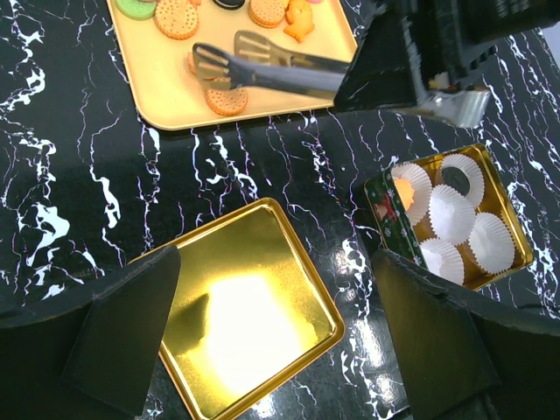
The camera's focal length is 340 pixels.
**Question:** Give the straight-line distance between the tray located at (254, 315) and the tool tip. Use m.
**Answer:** approx 0.222 m

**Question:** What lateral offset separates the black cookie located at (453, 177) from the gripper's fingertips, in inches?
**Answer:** From here, 9.0 in to the right.

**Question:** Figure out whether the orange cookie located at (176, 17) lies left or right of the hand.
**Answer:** That's left.

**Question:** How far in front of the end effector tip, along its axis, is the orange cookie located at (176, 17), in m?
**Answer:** Approximately 0.345 m.

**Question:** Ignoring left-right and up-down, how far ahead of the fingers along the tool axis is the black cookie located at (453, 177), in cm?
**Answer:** The black cookie located at (453, 177) is 24.7 cm ahead.

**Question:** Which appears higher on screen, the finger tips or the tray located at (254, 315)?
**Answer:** The finger tips are higher in the camera image.

